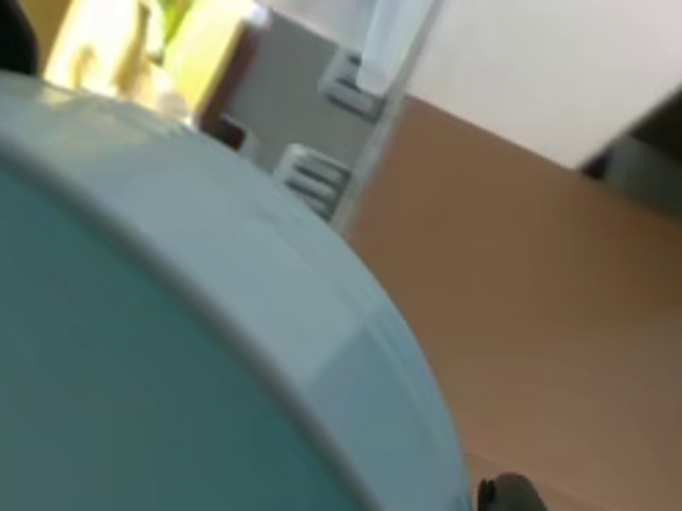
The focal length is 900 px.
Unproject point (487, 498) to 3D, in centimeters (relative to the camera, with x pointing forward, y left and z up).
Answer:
(8.6, -1.4, -2.3)

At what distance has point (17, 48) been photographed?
0.583 feet

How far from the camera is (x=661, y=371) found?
3.946ft

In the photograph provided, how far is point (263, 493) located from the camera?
5.13 inches

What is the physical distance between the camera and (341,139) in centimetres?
54.9

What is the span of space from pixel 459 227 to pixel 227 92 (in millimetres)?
704

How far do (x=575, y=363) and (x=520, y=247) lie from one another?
0.173m

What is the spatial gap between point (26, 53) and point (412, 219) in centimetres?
103.5

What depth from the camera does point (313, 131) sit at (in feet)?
1.798

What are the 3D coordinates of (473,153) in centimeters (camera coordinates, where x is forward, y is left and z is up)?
(122.2, -18.4, 14.1)

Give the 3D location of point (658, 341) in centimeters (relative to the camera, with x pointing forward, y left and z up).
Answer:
(120.9, -44.1, -11.9)

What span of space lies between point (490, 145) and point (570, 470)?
451 millimetres

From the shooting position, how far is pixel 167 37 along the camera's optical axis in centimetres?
37.5

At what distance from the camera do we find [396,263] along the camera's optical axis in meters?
1.191

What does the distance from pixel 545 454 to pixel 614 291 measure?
0.241 m

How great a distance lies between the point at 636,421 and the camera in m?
1.191

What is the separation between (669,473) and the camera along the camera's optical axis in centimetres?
118.5

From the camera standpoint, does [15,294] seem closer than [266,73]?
Yes

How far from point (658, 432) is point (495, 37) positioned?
23.33 inches
